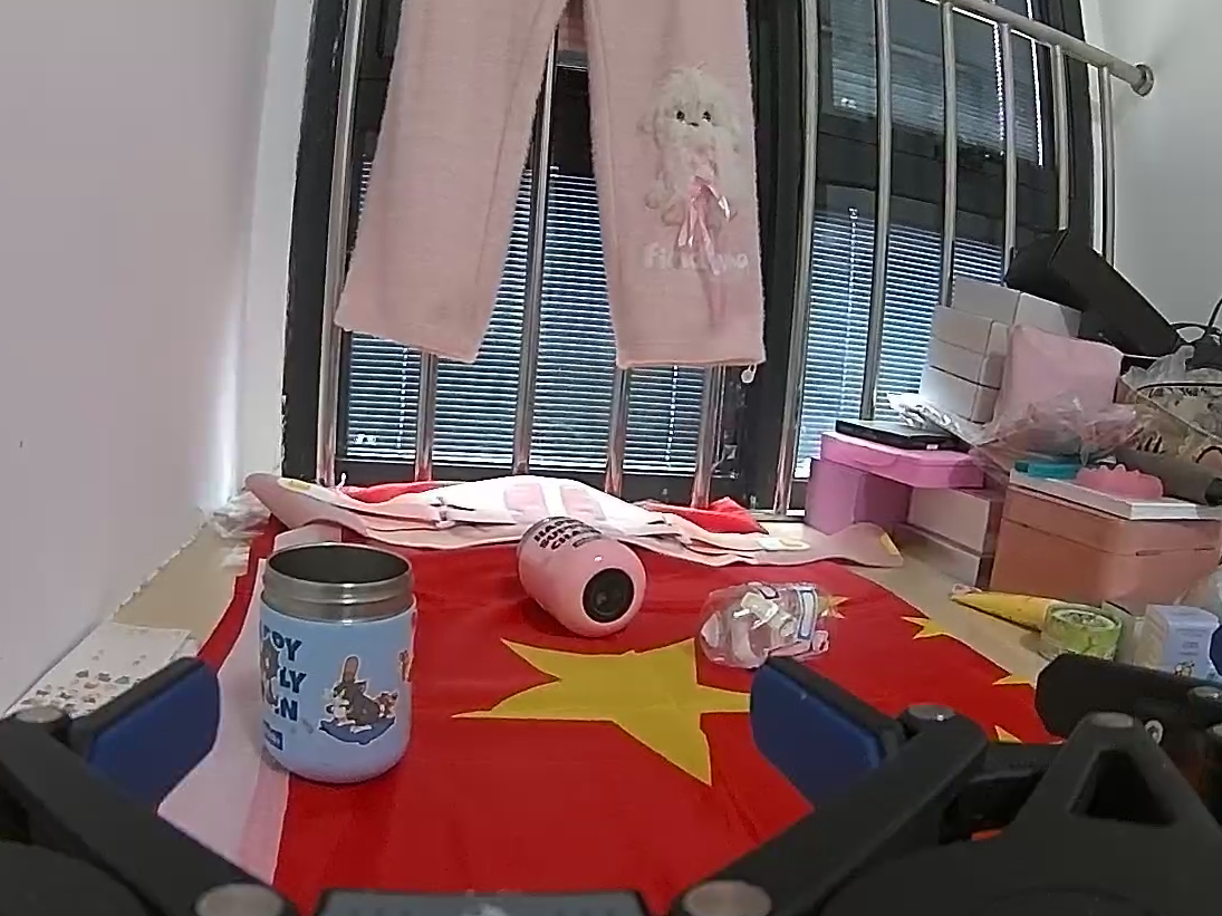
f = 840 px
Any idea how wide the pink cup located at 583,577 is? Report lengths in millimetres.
Around 77 mm across.
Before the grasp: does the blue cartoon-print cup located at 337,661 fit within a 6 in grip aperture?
yes
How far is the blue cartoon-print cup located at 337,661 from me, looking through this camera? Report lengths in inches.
It's 15.0 in away.
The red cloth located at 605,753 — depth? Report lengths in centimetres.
45.2 cm from the camera.
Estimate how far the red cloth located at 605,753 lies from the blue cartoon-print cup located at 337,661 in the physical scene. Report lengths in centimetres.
roughly 17.0 cm
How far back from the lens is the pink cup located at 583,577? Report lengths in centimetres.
Looks like 62.7 cm.
